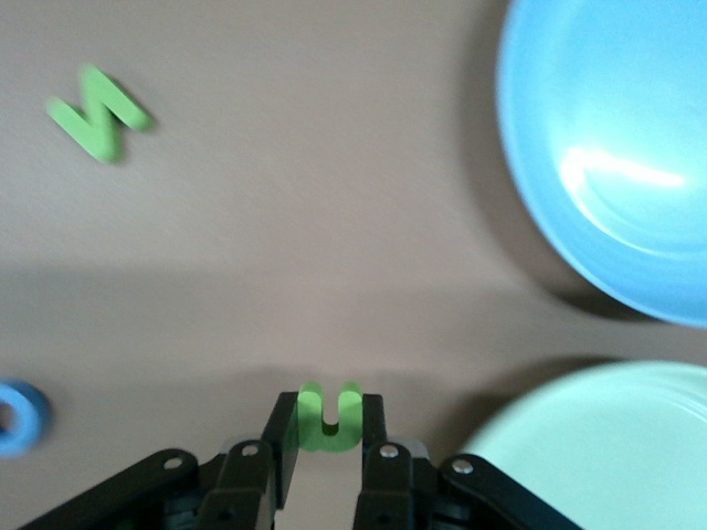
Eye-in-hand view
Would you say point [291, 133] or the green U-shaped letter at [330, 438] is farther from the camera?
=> Point [291, 133]
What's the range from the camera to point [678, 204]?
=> ~19.4 cm
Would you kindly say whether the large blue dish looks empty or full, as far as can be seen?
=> The visible part of the blue dish looks empty.
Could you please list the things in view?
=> In view are two green letter shapes, a blue ring-shaped piece, a blue dish, a pale green dish and a black gripper on a plain greyish surface.
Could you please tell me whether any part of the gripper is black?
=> Yes, the gripper's fingers are black.
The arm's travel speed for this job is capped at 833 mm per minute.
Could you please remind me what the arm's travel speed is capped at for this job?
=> The arm's travel speed is capped at 833 mm per minute.
